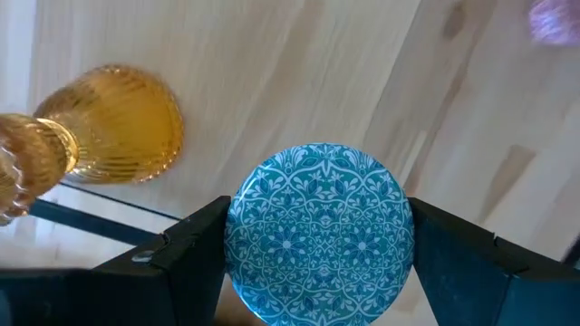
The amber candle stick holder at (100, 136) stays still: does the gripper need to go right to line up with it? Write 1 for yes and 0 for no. 0
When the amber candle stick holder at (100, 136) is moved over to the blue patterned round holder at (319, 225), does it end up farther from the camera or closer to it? Closer.
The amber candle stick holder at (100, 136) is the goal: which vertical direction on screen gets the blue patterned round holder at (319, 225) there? Up.
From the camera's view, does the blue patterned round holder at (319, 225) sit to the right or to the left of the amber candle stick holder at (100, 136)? Right.
